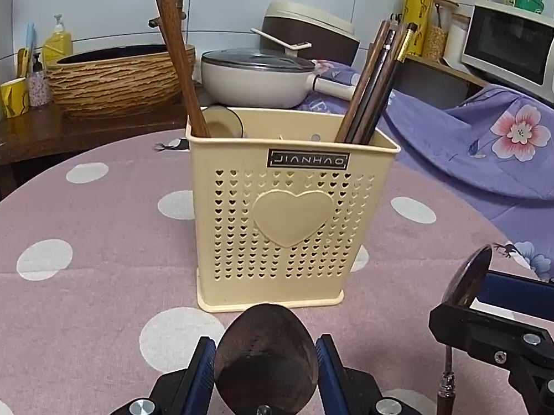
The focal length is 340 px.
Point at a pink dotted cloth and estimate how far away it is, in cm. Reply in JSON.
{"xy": [57, 345], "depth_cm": 23.7}
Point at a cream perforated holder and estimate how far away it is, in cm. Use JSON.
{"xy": [284, 200], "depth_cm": 22.4}
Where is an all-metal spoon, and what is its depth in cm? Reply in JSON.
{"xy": [266, 355], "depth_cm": 11.1}
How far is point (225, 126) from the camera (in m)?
0.245
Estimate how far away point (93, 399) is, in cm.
20.9
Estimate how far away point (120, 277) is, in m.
0.306
